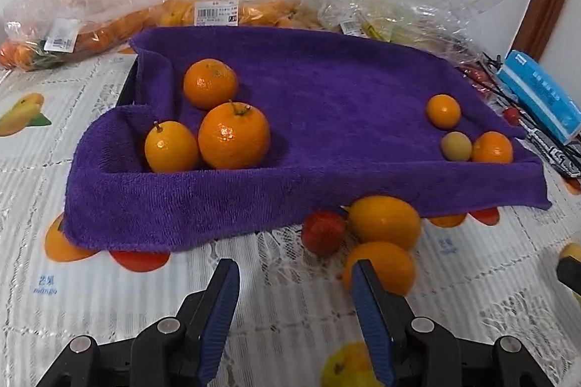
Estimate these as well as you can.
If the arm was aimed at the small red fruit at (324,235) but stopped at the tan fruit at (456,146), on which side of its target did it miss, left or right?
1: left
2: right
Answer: 2
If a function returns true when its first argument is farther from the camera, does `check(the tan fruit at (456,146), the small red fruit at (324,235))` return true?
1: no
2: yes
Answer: 2
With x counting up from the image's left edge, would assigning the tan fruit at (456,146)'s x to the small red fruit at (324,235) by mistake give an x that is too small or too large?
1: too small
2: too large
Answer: 2
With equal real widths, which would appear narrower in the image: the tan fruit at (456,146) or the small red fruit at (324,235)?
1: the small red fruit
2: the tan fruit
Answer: 2
